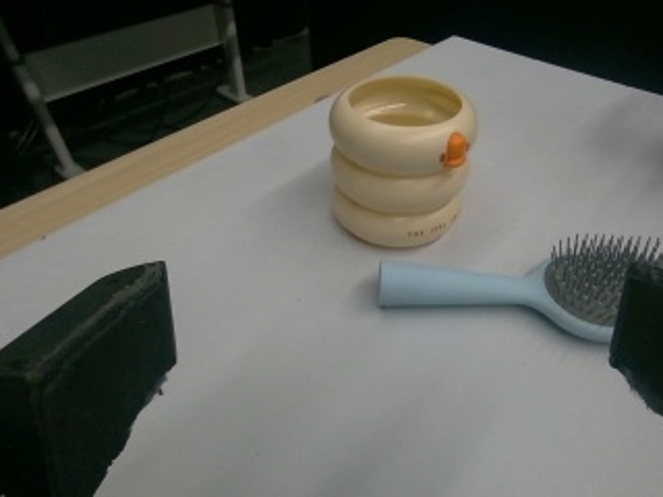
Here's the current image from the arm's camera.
Pixel [585, 253] vs pixel [624, 400]: is the first one nearer the camera?
(A) No
(B) Yes
(A) No
Say the depth of the blue hairbrush near [535, 286].
(A) 28.9 centimetres
(B) 125.1 centimetres
(C) 60.2 centimetres
(D) 13.9 centimetres
(A) 28.9 centimetres
What's the depth to the cream ringed cup near [402, 160]?
(A) 28.3 centimetres
(B) 13.2 centimetres
(A) 28.3 centimetres
What distance is pixel [46, 301] from the camera at?
(A) 130.9 centimetres
(B) 64.1 centimetres
(C) 15.3 centimetres
(D) 31.3 centimetres
(D) 31.3 centimetres
What's the distance to pixel [239, 404] from the camera position?
(A) 25.6 centimetres
(B) 7.5 centimetres
(C) 13.8 centimetres
(D) 4.1 centimetres
(A) 25.6 centimetres
Depth estimate for pixel [653, 398], please.
(A) 15.1 centimetres
(B) 2.0 centimetres
(C) 3.9 centimetres
(D) 7.7 centimetres
(D) 7.7 centimetres
